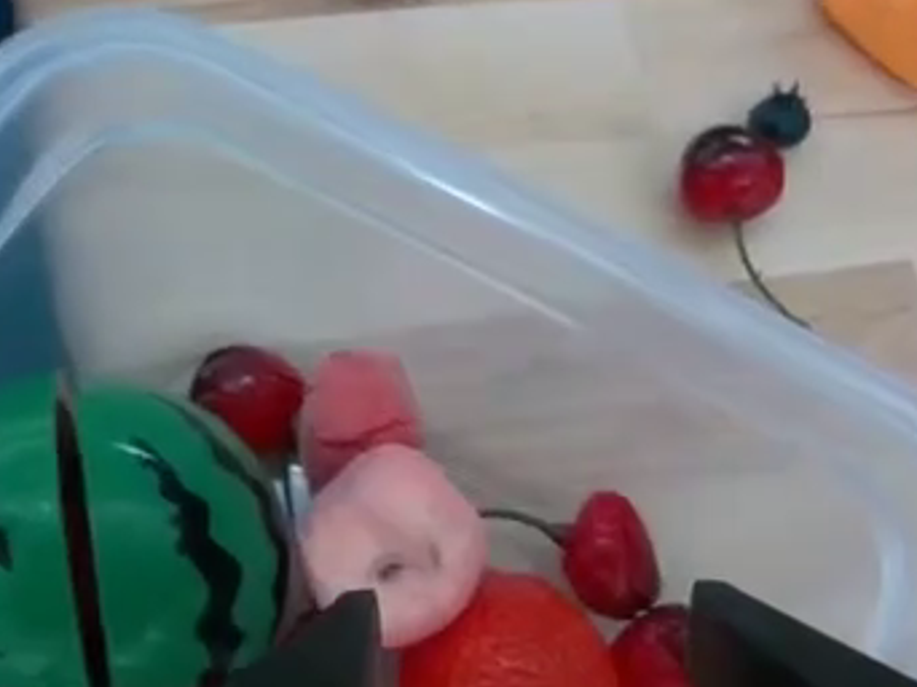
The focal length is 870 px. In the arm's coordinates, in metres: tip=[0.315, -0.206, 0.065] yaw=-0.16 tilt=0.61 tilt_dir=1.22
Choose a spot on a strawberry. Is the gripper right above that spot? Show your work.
Strawberry: at (508, 685)
Spot straight below the gripper: (486, 641)
Error right in the image ~ 0.003 m
Error up in the image ~ -0.008 m
Image right, in the arm's axes = (cos(yaw), sin(yaw)) = (cos(-0.16), sin(-0.16)) = (0.987, -0.159)
Image up, in the arm's axes = (-sin(yaw), cos(yaw)) = (0.159, 0.987)
Move = error right * image right + error up * image up = 0.003 * (0.987, -0.159) + (-0.008) * (0.159, 0.987) = (0.002, -0.008) m
Target = tip + move = (0.315, -0.206) + (0.002, -0.008) = (0.317, -0.214) m
Length of the move = sqrt(0.002**2 + (-0.008)**2) = 0.008 m
Lined up (within 0.02 m)? 0.008 < 0.02, so yes
